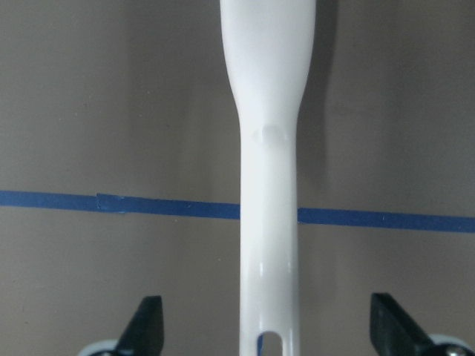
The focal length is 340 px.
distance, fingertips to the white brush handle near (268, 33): 0.118 m
